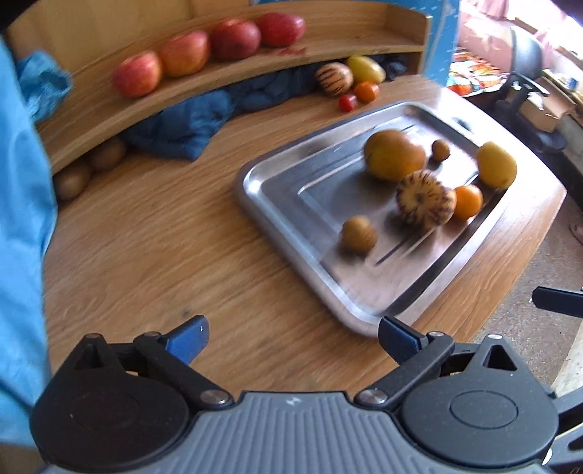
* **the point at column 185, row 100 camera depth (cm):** 26.4
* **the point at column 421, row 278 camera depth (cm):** 20.5
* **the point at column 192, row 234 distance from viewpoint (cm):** 23.2
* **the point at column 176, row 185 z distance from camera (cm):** 26.5
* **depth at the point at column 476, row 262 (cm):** 20.9
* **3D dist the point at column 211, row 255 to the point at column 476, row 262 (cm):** 23.9
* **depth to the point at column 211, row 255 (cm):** 22.0
